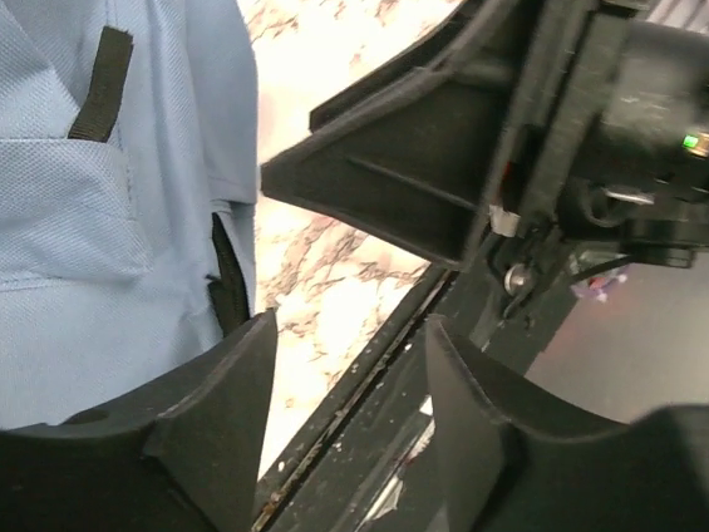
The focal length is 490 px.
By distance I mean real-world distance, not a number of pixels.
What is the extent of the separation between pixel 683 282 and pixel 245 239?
21.10 inches

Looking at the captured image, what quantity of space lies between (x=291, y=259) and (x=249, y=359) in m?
0.213

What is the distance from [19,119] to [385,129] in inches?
4.36

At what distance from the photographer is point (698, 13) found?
50.8 centimetres

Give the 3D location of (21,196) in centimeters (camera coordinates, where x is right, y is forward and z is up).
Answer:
(-10.0, 15.0, 2.1)

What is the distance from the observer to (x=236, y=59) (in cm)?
23.8

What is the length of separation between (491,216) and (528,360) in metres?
0.300

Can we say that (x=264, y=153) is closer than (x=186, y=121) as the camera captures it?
No

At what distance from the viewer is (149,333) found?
0.638 feet

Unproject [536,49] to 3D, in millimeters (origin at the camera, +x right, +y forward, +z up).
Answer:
(47, 125, 56)

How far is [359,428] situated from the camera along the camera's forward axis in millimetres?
363

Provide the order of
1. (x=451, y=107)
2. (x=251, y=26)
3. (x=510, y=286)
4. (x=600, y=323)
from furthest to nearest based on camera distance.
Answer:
(x=600, y=323) → (x=510, y=286) → (x=251, y=26) → (x=451, y=107)

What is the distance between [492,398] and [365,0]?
0.318m

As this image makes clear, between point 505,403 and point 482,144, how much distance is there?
9.8 centimetres

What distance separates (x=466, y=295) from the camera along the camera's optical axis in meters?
0.398

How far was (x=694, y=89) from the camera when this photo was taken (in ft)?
0.485

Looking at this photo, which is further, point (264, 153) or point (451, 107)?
point (264, 153)

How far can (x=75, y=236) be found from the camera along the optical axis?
0.545 feet

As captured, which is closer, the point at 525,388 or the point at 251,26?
the point at 525,388

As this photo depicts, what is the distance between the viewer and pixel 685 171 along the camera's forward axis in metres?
0.159

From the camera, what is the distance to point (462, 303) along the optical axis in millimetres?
397

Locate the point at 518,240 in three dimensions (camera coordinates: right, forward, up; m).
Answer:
(0.139, 0.411, 0.022)

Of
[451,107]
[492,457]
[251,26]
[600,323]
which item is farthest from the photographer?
[600,323]
